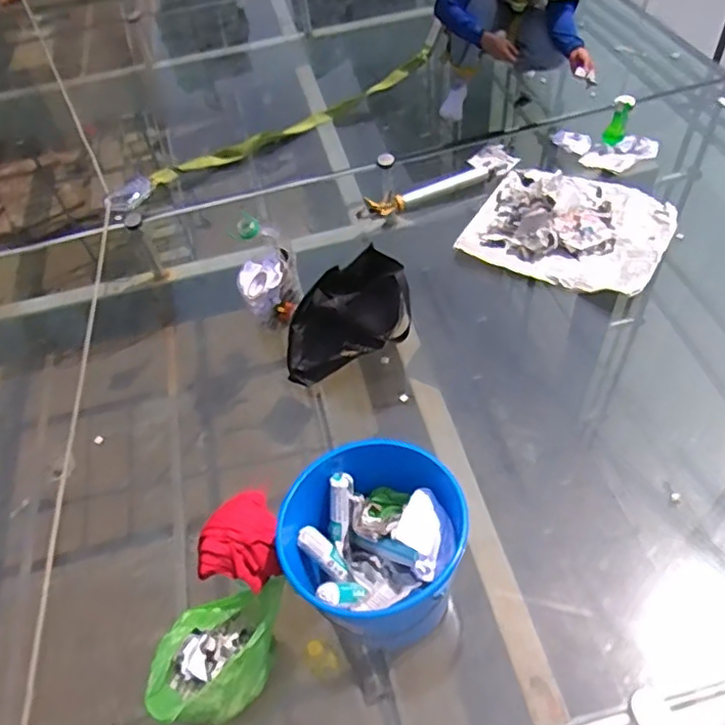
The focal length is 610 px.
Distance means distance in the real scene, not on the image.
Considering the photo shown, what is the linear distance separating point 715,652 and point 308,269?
2003mm

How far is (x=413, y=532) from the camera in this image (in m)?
1.20

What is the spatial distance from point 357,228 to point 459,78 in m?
0.78

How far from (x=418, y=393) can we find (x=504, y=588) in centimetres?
76.7

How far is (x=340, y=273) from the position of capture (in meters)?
1.71

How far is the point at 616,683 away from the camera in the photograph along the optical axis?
1.28 metres

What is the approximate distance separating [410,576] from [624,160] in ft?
6.45

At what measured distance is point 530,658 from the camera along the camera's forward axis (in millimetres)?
1752

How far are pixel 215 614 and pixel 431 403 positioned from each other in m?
1.21

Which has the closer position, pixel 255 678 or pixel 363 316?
pixel 255 678

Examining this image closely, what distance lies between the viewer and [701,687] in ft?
4.22

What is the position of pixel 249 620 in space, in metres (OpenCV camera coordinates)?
(-0.245, 0.558, 1.327)

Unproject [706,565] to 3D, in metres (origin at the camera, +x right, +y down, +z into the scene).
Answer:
(0.797, 0.472, 1.421)

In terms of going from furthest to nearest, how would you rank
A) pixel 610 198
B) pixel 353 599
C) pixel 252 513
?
pixel 610 198 > pixel 252 513 > pixel 353 599

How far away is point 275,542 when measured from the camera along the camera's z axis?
1194mm

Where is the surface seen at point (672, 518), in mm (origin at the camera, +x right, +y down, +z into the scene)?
(748, 377, 1478)

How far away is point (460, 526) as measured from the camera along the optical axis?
116.3 centimetres

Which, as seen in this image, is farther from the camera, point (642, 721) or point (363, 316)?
point (363, 316)

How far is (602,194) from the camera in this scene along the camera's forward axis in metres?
2.23

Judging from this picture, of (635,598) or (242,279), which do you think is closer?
(635,598)

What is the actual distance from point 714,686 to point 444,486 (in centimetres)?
72.9

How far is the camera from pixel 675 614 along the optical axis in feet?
4.53

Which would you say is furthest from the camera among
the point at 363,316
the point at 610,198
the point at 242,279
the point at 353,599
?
the point at 610,198
